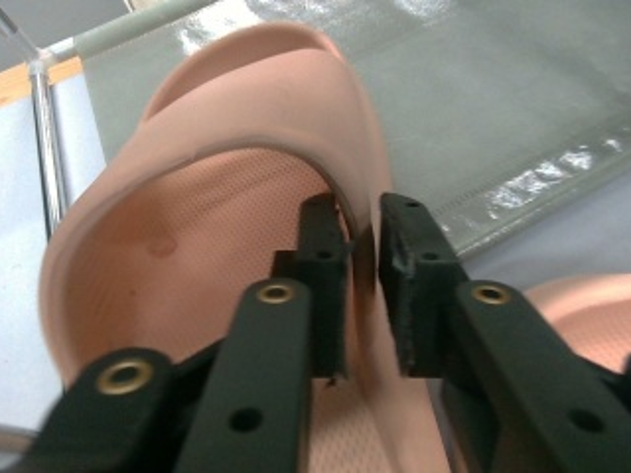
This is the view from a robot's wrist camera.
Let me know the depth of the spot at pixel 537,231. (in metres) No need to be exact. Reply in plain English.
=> The z-distance from the camera to the spot at pixel 537,231 is 0.16 m.
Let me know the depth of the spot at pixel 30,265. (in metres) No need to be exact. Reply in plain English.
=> The z-distance from the camera to the spot at pixel 30,265 is 0.20 m.
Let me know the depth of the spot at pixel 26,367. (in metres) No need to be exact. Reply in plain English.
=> The z-distance from the camera to the spot at pixel 26,367 is 0.18 m.
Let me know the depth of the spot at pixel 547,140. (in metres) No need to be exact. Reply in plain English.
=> The z-distance from the camera to the spot at pixel 547,140 is 0.18 m.
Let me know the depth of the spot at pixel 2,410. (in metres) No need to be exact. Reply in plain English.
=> The z-distance from the camera to the spot at pixel 2,410 is 0.17 m.
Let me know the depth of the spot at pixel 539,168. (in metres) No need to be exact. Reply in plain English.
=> The z-distance from the camera to the spot at pixel 539,168 is 0.17 m.
